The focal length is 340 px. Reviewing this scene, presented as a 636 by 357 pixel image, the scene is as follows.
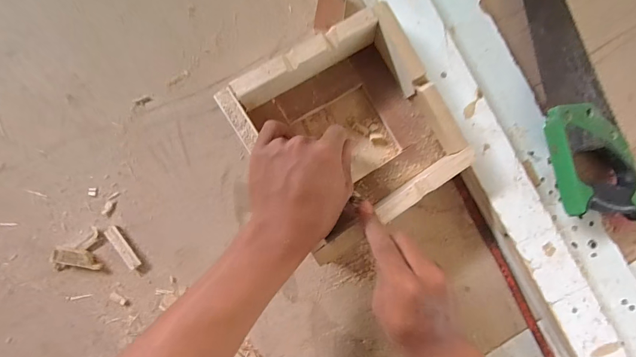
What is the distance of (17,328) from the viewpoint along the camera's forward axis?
402 millimetres

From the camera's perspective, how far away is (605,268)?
1.239ft

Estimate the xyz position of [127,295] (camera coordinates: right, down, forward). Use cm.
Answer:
(-21.5, 13.4, 40.3)

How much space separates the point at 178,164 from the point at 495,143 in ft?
1.192

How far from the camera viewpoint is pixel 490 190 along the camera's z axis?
36.6cm

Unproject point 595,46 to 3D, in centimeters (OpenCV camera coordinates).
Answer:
(34.8, -16.4, 41.0)

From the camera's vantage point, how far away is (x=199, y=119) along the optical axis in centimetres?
41.4

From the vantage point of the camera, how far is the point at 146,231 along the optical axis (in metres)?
0.409

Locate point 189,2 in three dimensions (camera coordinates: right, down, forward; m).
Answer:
(-0.147, -0.203, 0.424)

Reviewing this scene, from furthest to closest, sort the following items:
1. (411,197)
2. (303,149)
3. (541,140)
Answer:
(541,140)
(411,197)
(303,149)

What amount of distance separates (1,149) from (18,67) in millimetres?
93

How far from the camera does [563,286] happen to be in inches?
14.26

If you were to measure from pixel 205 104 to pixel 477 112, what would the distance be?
12.16 inches

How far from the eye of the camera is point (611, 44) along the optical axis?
0.412 m

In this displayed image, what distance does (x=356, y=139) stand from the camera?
0.401m

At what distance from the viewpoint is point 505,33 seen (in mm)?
411

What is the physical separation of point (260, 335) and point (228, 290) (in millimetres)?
158

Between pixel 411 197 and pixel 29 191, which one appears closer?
pixel 411 197

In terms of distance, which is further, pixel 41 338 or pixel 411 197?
pixel 41 338

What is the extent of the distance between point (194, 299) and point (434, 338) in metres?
0.206

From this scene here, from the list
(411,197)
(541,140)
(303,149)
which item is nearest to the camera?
(303,149)

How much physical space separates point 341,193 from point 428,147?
5.40 inches
